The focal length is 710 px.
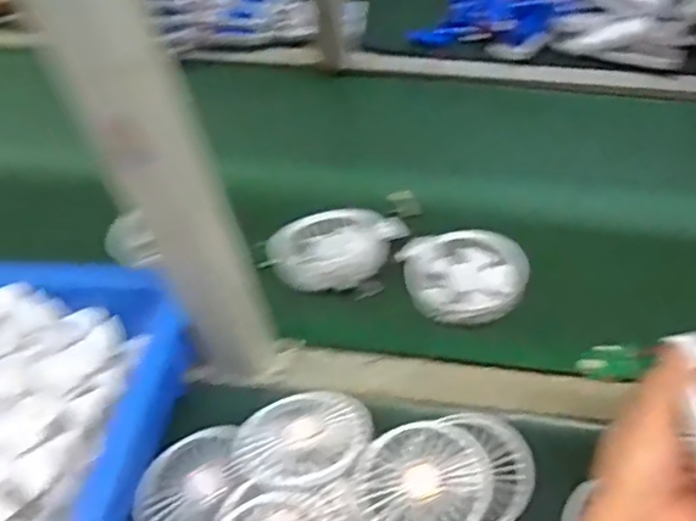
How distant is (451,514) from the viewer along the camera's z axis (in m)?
0.463

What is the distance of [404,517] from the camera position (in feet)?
1.533

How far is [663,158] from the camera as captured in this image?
30.08 inches

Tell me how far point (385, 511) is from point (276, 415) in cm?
11.0

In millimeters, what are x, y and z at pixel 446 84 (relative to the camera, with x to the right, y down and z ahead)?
(115, -200, 805)

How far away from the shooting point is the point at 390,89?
808mm

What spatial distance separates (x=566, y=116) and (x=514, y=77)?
0.076 metres

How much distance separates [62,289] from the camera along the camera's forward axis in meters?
0.576

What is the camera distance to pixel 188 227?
0.467m

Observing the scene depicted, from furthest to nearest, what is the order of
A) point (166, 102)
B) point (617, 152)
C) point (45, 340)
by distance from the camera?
point (617, 152), point (45, 340), point (166, 102)

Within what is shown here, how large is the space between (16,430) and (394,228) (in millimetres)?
318

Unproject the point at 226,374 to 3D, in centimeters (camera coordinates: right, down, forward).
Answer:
(-9.0, 8.8, 57.3)

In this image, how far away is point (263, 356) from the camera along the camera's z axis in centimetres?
58.2

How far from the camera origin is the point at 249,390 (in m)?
0.580

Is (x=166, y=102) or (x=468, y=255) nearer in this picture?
(x=166, y=102)

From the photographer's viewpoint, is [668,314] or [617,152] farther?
[617,152]

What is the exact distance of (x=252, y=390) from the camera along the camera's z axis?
57.9 centimetres

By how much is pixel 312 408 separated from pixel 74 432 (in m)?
0.155

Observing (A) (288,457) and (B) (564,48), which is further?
(B) (564,48)

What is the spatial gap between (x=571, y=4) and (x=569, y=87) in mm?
139

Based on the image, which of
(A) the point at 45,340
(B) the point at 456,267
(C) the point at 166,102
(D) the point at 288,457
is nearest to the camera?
(C) the point at 166,102

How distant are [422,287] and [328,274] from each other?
8.3cm

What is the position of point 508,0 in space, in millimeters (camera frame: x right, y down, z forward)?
(195, -311, 838)
